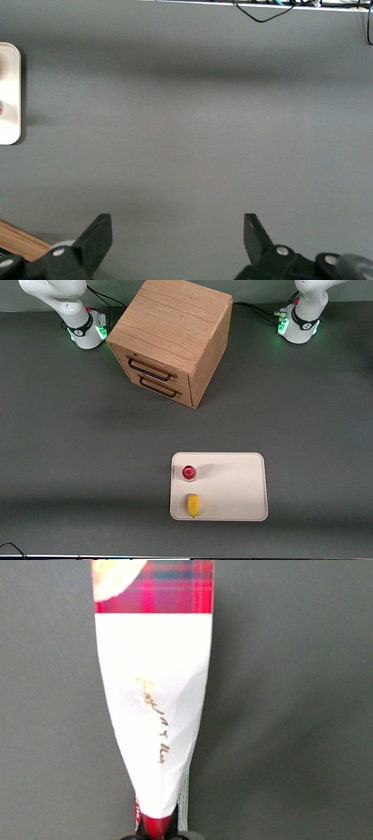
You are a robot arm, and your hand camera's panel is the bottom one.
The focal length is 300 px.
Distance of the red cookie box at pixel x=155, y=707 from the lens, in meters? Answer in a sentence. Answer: The camera is separated from the red cookie box at pixel x=155, y=707 by 0.11 meters.
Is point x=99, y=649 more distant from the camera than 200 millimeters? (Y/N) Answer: N
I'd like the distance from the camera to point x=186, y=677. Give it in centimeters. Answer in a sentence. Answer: In camera coordinates, point x=186, y=677 has a depth of 11 centimeters.
